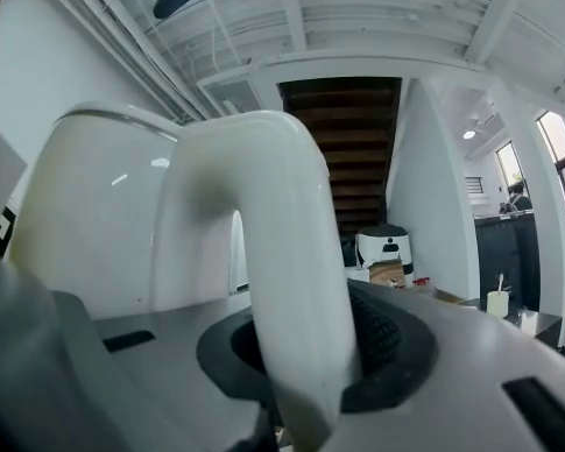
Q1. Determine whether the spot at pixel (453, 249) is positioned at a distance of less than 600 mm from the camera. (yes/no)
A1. no

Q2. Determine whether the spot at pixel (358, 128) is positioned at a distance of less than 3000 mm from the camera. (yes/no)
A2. yes

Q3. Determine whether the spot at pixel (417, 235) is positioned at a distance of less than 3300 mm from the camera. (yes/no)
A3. yes

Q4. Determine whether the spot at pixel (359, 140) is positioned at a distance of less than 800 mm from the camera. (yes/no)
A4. no

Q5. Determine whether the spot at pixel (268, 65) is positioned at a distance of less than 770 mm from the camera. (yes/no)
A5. no

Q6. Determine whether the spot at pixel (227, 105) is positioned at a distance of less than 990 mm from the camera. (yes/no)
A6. no

